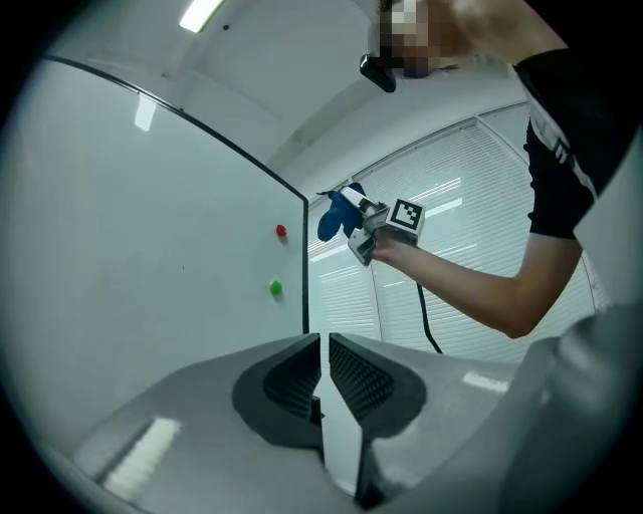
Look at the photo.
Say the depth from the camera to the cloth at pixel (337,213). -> 0.331 m.
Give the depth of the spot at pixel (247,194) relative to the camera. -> 0.309 m.
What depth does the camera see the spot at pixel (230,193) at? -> 0.276 m.
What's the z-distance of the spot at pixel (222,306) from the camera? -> 0.221 m.
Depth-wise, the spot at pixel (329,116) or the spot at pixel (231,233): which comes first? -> The spot at pixel (231,233).
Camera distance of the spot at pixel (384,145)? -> 1.017 m.
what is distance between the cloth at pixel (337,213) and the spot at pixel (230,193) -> 0.234 m.
